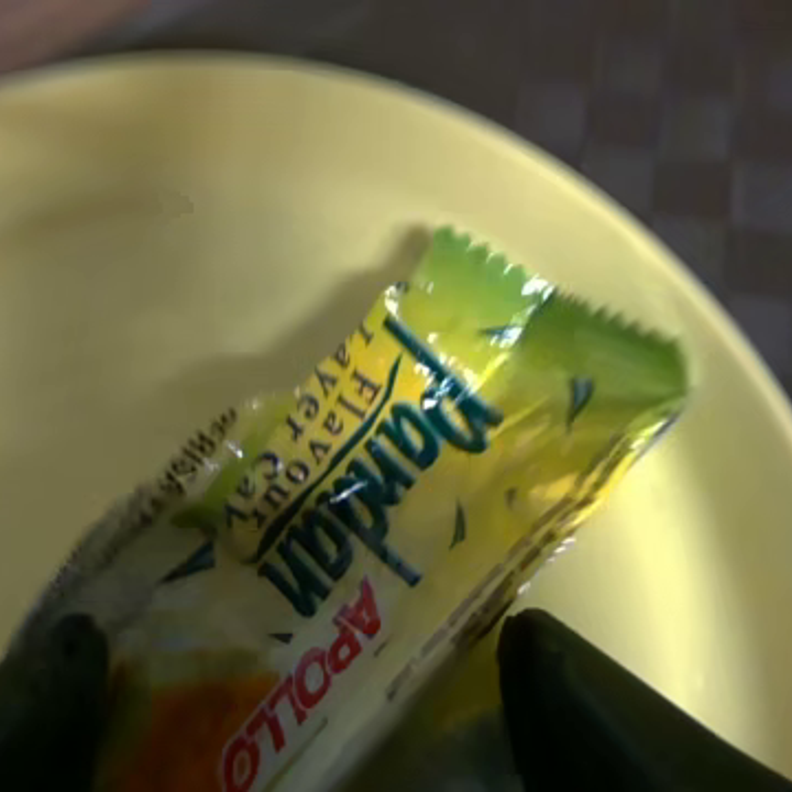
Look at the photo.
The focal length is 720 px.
Operator: What horizontal-and-vertical displacement aligns the gripper with the crinkly green-and-yellow wrapper (mm)? Just the number. Positive means right and down.
Robot: (8, -15)
Operator: How far does the yellow plate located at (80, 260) sit from the gripper fingertips (mm)? Just the number.
Robot: 72
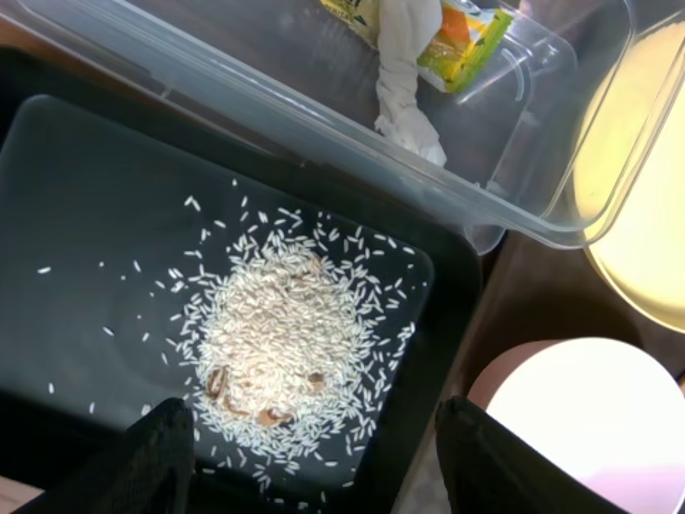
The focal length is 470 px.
Operator: How far does the yellow plate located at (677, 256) sit from the gripper fingertips (mm)? Just the number.
Robot: 299
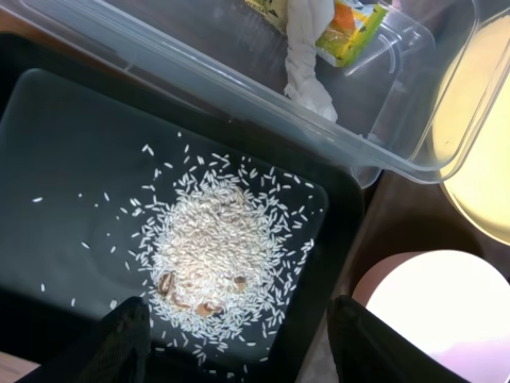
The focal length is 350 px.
Operator: How far does the yellow plate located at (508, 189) sit from the gripper fingertips (mm)? Just the number.
Robot: 298
